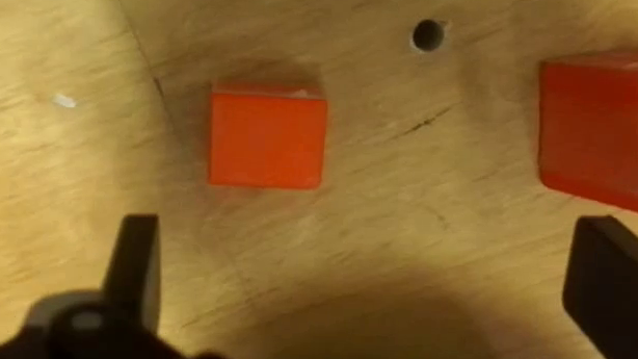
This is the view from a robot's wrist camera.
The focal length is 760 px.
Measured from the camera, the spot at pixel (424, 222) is 248 mm away.
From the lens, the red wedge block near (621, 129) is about 216 mm away.
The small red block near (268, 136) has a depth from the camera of 215 mm.
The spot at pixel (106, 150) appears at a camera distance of 229 mm.
